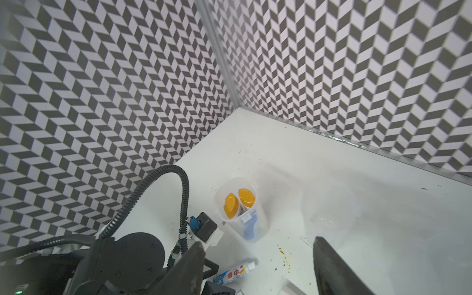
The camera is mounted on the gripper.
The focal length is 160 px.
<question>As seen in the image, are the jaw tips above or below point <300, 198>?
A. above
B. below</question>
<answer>B</answer>
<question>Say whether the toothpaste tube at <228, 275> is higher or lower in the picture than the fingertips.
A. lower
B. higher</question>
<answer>A</answer>
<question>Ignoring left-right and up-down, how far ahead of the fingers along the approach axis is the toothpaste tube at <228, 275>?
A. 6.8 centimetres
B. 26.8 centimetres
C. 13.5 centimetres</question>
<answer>C</answer>
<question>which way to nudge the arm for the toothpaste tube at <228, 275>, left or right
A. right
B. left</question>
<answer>B</answer>
